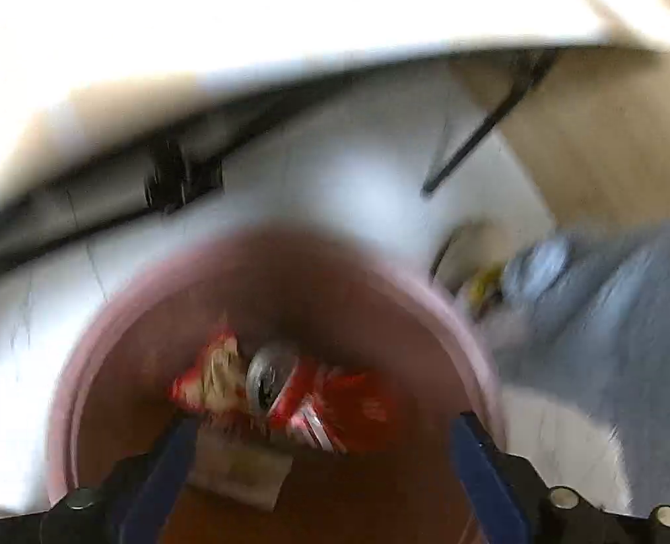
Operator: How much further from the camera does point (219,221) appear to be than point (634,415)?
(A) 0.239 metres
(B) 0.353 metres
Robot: (B)
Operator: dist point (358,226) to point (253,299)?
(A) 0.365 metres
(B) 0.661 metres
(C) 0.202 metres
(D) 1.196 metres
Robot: (A)
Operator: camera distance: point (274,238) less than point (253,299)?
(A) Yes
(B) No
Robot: (A)
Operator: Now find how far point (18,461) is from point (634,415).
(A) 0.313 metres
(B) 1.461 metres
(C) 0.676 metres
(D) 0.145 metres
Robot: (C)
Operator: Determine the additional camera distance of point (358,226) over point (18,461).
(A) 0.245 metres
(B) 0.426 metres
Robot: (A)
